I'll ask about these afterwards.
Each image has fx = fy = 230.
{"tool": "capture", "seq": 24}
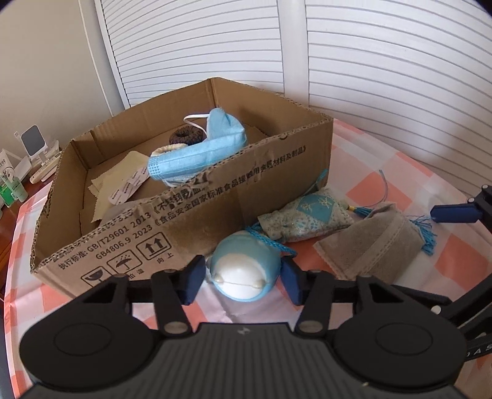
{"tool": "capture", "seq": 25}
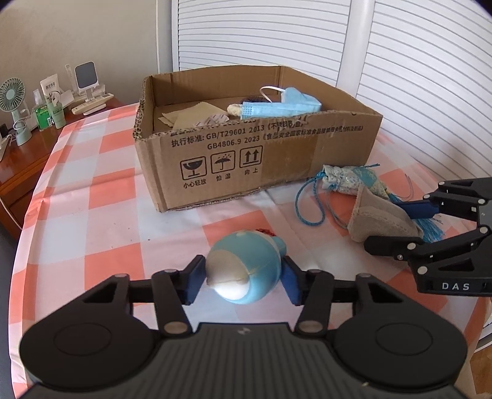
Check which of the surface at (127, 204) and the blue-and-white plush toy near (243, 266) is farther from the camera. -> The surface at (127, 204).
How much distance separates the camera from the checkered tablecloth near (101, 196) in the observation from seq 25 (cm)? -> Around 21.0 centimetres.
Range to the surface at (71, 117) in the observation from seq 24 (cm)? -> Around 66.6 centimetres.
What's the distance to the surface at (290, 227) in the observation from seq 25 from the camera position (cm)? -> Around 19.5 centimetres.
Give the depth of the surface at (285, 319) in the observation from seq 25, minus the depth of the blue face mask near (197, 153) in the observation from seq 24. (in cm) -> -4.2 centimetres.
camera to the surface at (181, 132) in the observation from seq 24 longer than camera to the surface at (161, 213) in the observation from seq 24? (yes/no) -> Yes.
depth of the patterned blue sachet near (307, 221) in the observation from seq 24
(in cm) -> Around 16.8 centimetres.
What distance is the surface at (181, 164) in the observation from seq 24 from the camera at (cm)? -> Around 18.3 centimetres.
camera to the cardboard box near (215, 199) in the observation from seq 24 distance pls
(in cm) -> Around 14.7 centimetres.
